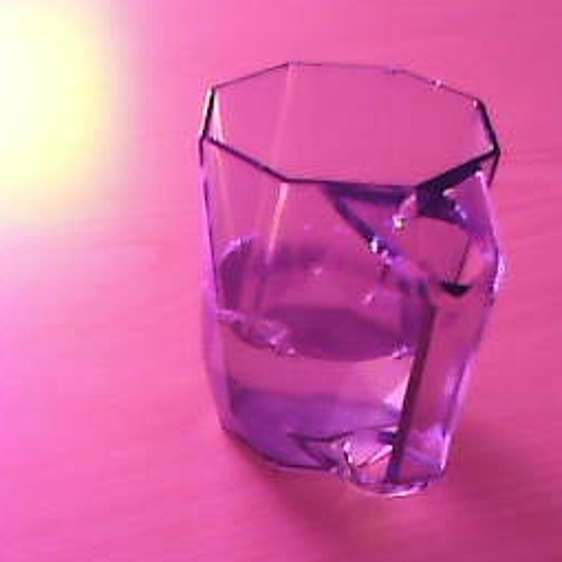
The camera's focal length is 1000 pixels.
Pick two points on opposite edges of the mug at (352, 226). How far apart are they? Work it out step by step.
True size ~ 12.5 cm
Opposite edges: (348, 65), (359, 488)
Size in the image = sqrt((359 - 348)**2 + (488 - 65)**2) = 423 px
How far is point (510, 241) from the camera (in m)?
0.418
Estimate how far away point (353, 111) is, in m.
0.298
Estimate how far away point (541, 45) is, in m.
0.610
